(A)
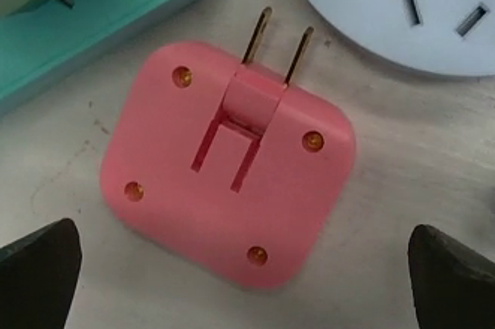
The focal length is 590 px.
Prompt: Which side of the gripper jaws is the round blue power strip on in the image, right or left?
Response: right

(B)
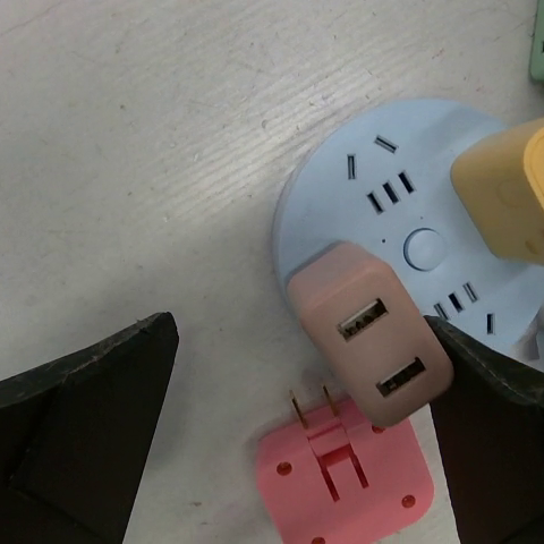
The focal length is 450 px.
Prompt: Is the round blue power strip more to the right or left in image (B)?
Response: right

